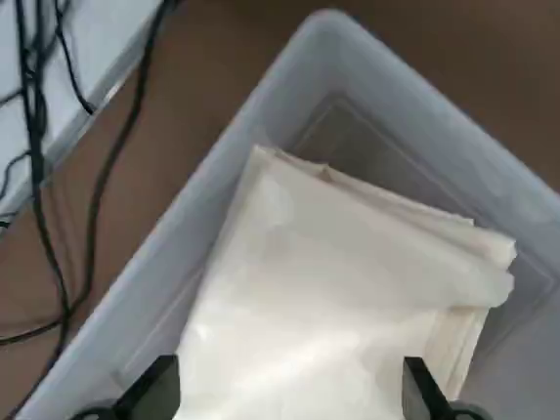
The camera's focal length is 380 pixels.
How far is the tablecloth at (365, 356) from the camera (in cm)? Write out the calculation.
Actual size ~ 17.0 cm
Opposite edges: (198, 294), (459, 391)
Apparent size = sqrt((459 - 198)**2 + (391 - 294)**2) = 278 px
Depth = focal length * actual size / apparent size = 380 * 17.0 / 278 = 23.2 cm
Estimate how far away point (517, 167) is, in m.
0.178
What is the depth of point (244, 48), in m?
0.281
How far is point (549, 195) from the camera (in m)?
0.180
